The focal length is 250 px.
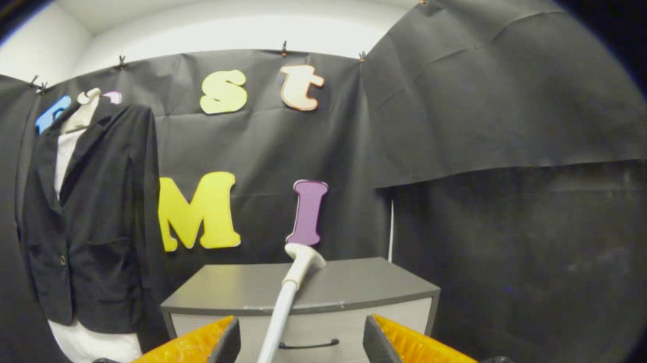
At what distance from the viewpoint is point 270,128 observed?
38.35 inches

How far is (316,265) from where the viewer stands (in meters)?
0.603

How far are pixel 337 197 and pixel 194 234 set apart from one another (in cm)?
59.5

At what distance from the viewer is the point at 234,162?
926 mm

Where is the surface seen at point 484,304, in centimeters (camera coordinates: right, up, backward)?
(43.4, -34.0, -47.6)

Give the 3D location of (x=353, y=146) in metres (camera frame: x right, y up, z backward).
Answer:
(0.130, 0.177, -1.065)

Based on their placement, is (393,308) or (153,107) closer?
(393,308)

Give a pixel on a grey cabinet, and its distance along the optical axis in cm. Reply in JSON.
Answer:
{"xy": [347, 284], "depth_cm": 48.7}

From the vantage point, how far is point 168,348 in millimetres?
75

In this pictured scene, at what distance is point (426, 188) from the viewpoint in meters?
0.792

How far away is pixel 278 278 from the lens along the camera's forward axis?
1.746ft

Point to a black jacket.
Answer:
[90, 226]

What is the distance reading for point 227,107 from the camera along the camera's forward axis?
3.099ft

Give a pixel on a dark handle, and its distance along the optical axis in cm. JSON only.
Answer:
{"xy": [309, 345], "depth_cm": 36.4}

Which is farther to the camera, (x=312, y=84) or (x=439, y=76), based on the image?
(x=312, y=84)

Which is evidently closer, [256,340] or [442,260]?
[256,340]

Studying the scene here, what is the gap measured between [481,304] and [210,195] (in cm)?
97.4

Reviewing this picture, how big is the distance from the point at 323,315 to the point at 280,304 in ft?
0.272

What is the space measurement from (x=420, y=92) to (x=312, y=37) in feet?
2.283

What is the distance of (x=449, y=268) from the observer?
2.118ft
